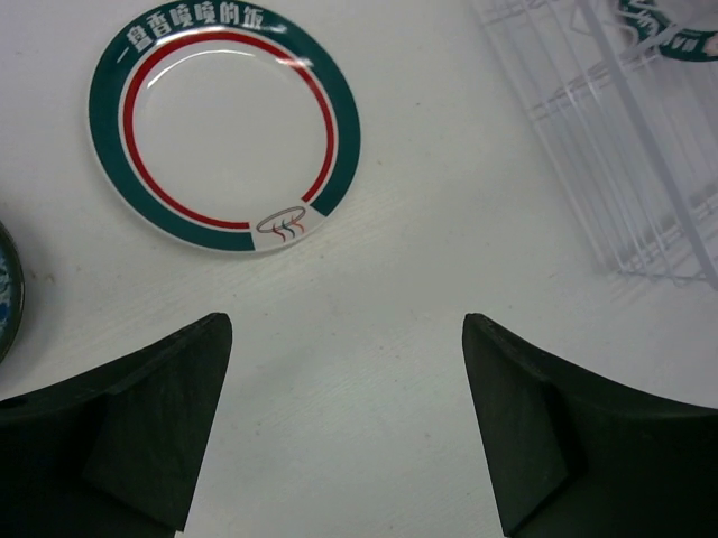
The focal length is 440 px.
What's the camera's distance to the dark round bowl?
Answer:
Approximately 25.9 centimetres.
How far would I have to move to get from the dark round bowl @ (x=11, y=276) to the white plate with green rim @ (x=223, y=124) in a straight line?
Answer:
Approximately 17.5 centimetres.
